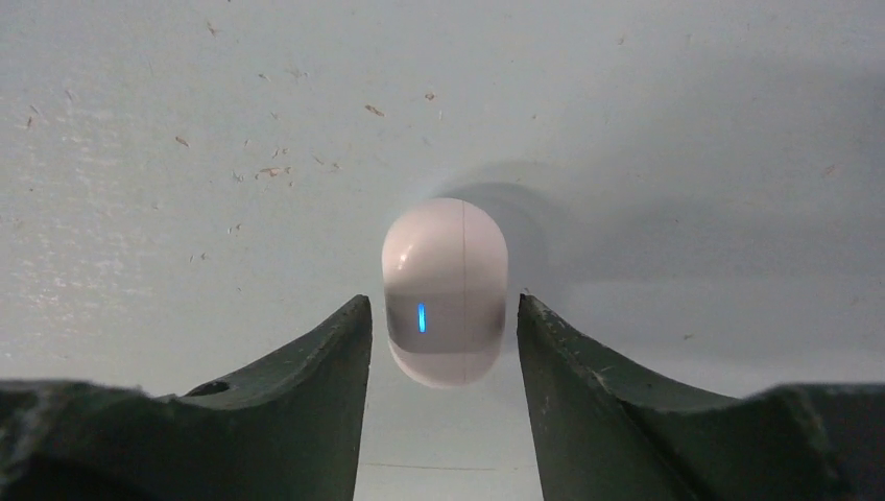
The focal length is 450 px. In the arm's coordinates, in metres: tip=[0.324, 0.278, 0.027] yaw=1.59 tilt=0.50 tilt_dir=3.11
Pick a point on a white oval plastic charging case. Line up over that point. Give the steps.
White oval plastic charging case: at (444, 253)
Going straight down, the gripper lands at: (444, 304)
Gap right in the image ≈ -0.001 m
Gap up in the image ≈ 0.024 m
Image right, in the arm's axes = (cos(yaw), sin(yaw)) = (cos(1.59), sin(1.59)) = (-0.019, 1.000)
Image up, in the arm's axes = (-sin(yaw), cos(yaw)) = (-1.000, -0.019)
Move = gap right × image right + gap up × image up = -0.001 × (-0.019, 1.000) + 0.024 × (-1.000, -0.019) = (-0.024, -0.001) m
New position = tip + move = (0.324, 0.278) + (-0.024, -0.001) = (0.300, 0.277) m
Distance to move = √((-0.024)² + (-0.001)²) = 0.024 m
Lined up to begin with (within 0.02 m)? 0.024 ≥ 0.02, so no
